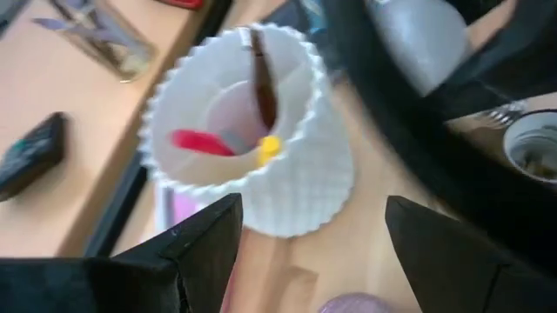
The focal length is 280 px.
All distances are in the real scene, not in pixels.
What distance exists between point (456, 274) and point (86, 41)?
18.93 inches

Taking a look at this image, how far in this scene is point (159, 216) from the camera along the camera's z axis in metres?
0.259

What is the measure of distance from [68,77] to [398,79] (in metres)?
0.607

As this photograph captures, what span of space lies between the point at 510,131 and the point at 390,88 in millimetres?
69

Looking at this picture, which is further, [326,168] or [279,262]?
[279,262]

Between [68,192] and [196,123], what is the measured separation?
0.291 meters

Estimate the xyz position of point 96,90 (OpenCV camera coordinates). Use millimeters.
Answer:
(-305, -113, 461)

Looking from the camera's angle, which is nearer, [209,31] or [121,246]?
[121,246]

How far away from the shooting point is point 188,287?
63 mm

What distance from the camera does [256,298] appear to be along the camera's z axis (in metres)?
0.226

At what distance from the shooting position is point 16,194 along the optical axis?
0.410m

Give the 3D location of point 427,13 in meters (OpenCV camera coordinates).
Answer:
(0.069, -0.068, 0.130)

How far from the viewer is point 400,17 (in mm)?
130

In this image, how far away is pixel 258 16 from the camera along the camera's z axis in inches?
15.16

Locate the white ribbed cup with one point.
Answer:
(252, 138)

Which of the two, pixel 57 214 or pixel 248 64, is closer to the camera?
pixel 248 64

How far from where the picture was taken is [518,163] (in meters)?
0.145

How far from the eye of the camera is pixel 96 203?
35.6 centimetres
